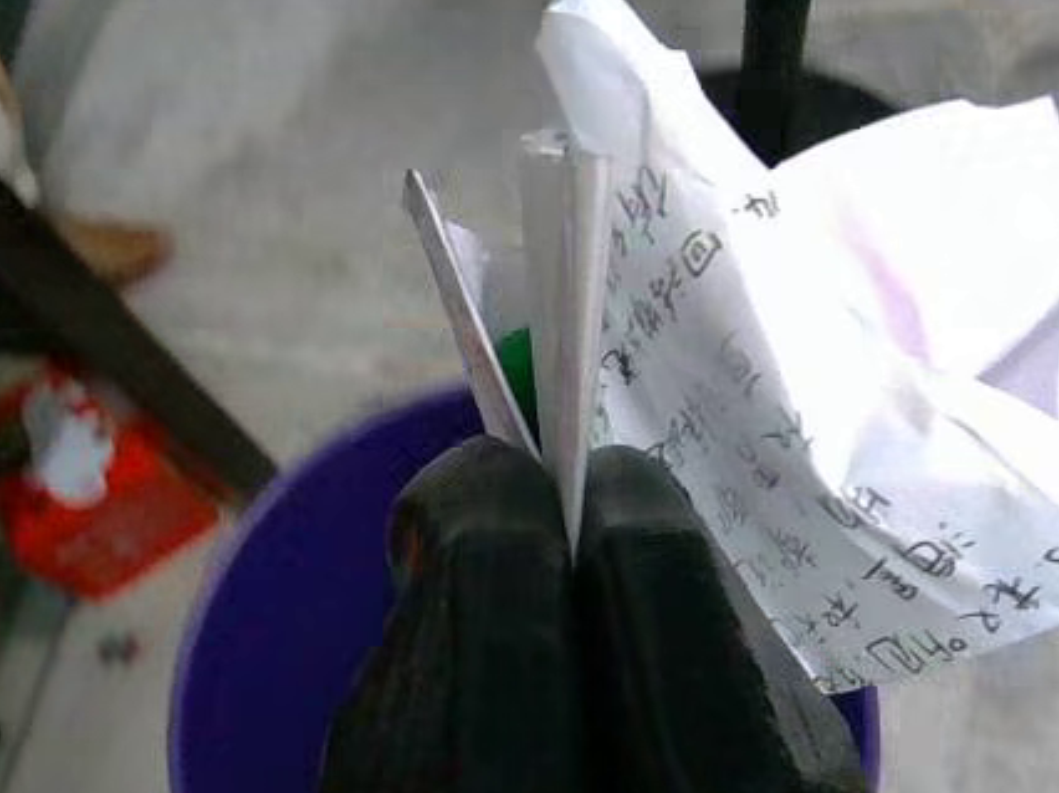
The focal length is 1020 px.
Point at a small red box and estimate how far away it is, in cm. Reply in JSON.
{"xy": [95, 508], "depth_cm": 68.2}
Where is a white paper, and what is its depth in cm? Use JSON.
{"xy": [836, 433], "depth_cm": 10.6}
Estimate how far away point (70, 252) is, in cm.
49.1
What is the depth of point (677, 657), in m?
0.063
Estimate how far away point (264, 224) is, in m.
0.862
